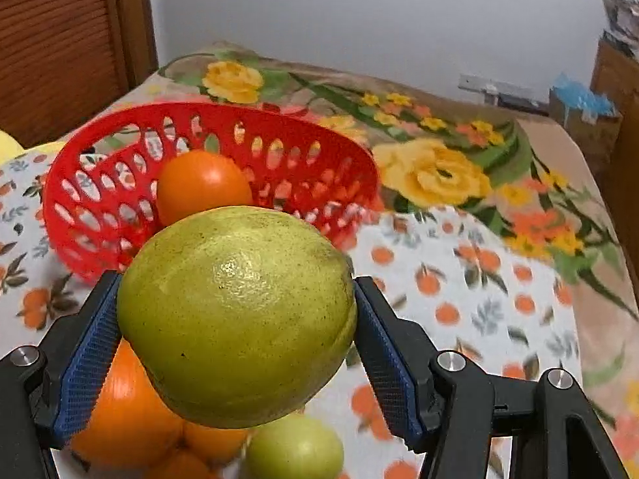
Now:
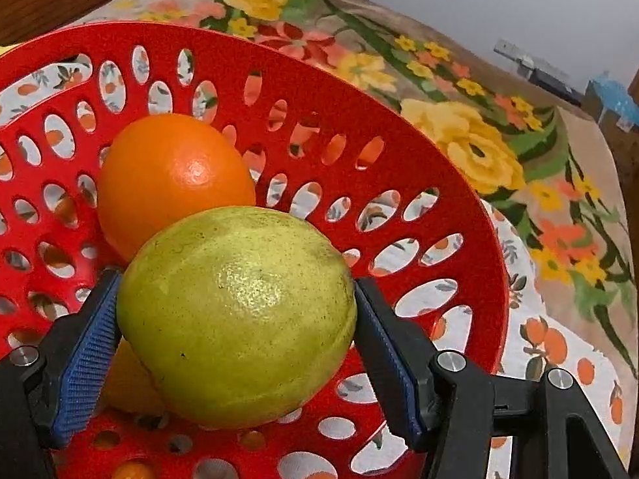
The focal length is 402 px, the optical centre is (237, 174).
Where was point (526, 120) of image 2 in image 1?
[488, 138]
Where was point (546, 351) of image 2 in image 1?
[480, 263]
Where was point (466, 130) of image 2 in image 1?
[432, 158]
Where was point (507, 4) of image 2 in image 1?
[461, 42]
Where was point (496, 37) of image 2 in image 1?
[458, 74]
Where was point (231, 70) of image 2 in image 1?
[224, 124]
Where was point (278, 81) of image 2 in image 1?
[253, 126]
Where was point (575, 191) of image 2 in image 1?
[542, 185]
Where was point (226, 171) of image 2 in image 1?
[230, 172]
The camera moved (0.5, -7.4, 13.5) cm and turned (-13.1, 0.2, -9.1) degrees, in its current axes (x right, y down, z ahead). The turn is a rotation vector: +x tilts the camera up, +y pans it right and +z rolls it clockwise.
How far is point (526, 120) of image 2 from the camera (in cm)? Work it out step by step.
In image 1: (488, 138)
Lens distortion: too large to triangulate
Depth: about 83.4 cm
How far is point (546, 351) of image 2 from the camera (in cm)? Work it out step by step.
In image 1: (480, 263)
Lens distortion: too large to triangulate
Depth: about 18.5 cm
